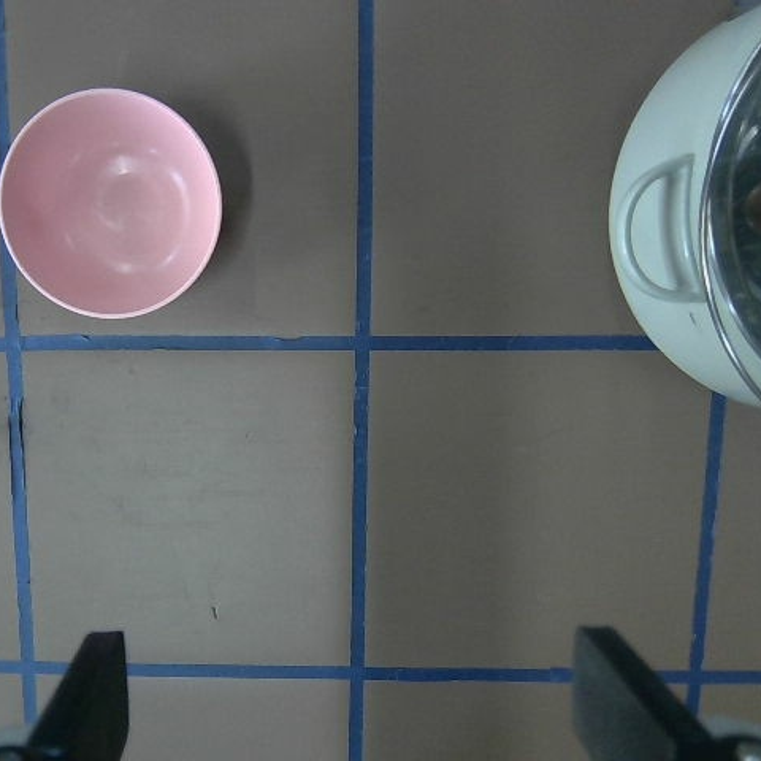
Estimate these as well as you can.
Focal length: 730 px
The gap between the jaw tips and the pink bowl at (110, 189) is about 390 millimeters.
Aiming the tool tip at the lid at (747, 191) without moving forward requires 255 millimeters right and 141 millimeters up.
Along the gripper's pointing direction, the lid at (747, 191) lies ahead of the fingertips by 280 millimeters.
